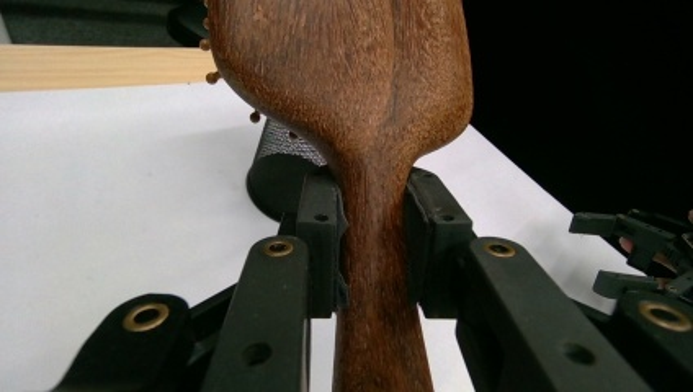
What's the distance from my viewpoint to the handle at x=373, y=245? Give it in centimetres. 8.8cm.
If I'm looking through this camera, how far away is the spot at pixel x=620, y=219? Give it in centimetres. 36.2cm.
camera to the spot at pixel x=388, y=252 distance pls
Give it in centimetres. 8.8cm.
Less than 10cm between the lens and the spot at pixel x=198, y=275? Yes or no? No.
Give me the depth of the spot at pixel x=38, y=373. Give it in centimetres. 17.2cm.
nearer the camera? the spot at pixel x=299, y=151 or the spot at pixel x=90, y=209 The spot at pixel x=90, y=209.
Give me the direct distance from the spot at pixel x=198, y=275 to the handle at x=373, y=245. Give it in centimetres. 18.6cm.
